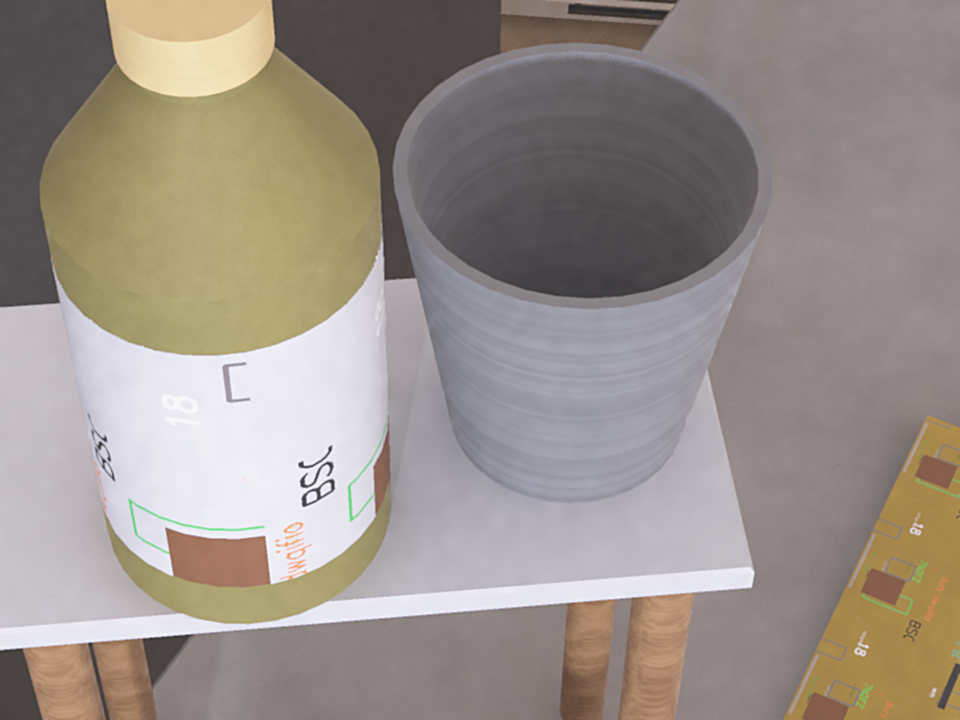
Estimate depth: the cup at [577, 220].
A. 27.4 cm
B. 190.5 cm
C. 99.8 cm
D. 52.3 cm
D. 52.3 cm
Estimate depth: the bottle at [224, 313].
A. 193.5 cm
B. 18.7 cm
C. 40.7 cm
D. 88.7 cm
C. 40.7 cm
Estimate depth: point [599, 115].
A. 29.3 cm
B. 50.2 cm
B. 50.2 cm
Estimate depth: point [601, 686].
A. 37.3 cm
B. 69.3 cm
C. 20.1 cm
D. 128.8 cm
B. 69.3 cm
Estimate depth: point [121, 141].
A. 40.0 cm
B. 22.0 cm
A. 40.0 cm
